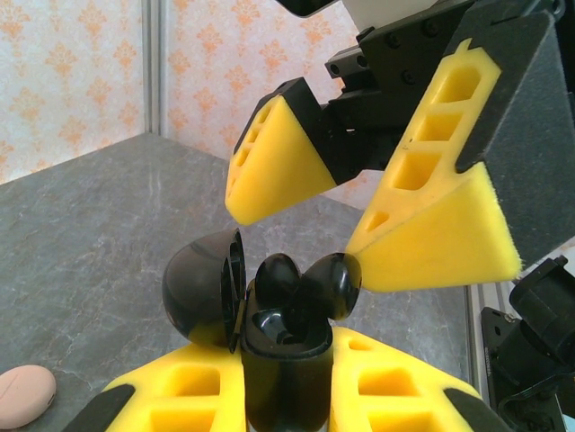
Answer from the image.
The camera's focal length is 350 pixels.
pixel (163,249) z-depth (mm): 485
3D dist pixel (558,231) to pixel (277,152) (mm): 116
pixel (277,152) depth (mm): 172
real distance pixel (475,53) to pixel (296,331) (mm): 80
estimated depth of pixel (446,326) (mm): 465
